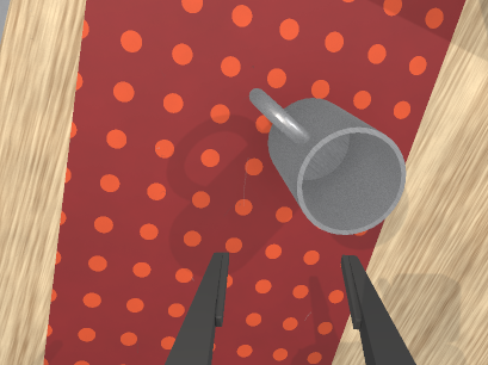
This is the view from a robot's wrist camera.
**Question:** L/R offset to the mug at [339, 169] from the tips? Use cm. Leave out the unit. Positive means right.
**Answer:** 4.9

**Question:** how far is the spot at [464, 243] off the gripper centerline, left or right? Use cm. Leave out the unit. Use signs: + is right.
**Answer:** 17.0

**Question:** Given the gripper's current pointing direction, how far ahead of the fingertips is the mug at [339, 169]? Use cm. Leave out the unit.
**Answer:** 18.1

